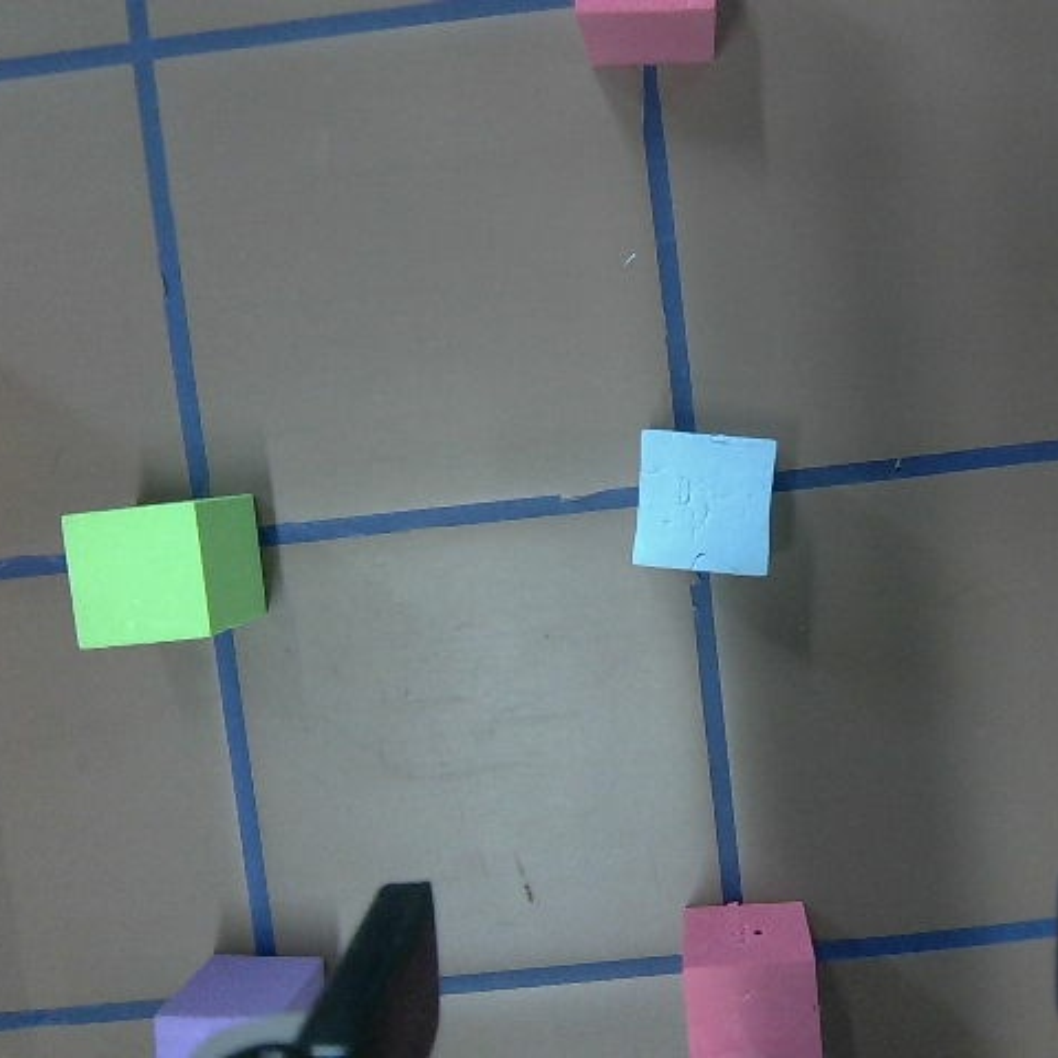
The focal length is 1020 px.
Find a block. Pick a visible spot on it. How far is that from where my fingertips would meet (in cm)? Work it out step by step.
Where the fingertips would meet: pixel (739, 899), depth ≈ 16.0 cm
Block: pixel (166, 571), depth ≈ 44.7 cm
Ahead = object depth - fingertip depth = 44.7 - 16.0 = 28.7 cm
Right of the fingertips ≈ -22.8 cm
Down from the fingertips ≈ -4.1 cm
Total distance = sqrt(ahead^2 + right^2 + down^2) = sqrt(28.7^2 + (-22.8)^2 + (-4.1)^2) = 36.9 cm
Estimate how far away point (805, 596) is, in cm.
49.5
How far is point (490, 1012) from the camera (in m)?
0.516
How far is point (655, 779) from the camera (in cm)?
50.4
